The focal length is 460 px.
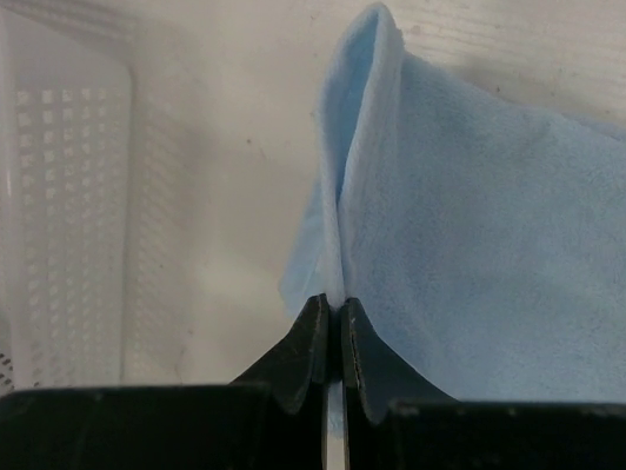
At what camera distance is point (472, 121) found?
0.199 m

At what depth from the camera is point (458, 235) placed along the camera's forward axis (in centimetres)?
21.7

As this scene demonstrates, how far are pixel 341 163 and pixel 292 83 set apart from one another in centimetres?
12.6

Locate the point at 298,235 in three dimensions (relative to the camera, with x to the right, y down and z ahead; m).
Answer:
(-0.008, 0.000, 0.275)

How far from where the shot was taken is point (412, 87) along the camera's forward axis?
203 mm

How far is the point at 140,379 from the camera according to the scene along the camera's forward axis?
396mm

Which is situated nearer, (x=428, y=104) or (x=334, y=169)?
(x=334, y=169)

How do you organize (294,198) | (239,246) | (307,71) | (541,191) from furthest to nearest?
(239,246) → (294,198) → (307,71) → (541,191)

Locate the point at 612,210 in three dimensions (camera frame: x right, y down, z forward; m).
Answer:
(0.123, -0.010, 0.183)

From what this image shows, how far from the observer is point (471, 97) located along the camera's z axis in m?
0.196

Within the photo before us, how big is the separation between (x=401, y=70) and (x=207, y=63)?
133 millimetres

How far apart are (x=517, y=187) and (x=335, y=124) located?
0.314 ft

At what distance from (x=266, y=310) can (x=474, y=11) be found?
0.207m

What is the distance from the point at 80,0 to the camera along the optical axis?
321 millimetres

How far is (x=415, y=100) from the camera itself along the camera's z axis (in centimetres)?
20.4

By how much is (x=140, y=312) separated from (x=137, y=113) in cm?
15.4

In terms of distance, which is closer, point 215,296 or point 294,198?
point 294,198

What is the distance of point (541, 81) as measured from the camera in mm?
196

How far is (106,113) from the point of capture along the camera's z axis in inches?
11.43

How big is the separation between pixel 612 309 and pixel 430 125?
11.3 centimetres

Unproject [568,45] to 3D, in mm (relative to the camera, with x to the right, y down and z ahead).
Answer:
(107, -79, 188)

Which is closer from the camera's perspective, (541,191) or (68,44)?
(541,191)

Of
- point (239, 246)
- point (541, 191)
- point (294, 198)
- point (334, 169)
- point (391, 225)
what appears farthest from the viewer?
point (239, 246)
